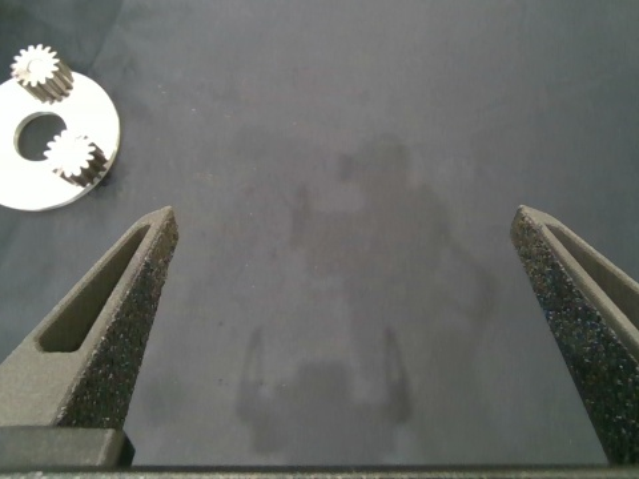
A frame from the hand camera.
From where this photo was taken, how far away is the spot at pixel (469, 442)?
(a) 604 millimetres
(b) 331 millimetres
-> b
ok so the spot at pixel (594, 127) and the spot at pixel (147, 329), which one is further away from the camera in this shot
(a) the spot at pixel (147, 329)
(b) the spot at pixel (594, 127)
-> b
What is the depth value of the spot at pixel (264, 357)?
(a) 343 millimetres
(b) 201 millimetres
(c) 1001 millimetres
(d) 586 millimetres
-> a
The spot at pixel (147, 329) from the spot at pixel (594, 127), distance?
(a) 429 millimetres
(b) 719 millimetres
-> a
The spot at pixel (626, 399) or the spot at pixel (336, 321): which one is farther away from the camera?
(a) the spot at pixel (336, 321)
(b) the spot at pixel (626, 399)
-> a
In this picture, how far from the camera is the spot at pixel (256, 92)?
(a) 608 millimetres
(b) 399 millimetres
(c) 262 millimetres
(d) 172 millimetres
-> b
